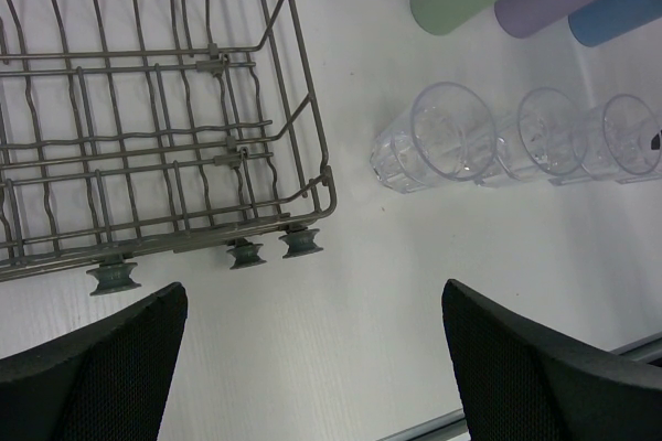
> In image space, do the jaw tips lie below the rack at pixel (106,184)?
yes
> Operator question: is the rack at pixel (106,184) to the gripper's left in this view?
yes
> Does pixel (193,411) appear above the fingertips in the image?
no
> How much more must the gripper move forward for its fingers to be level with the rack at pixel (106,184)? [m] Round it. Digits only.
0.16
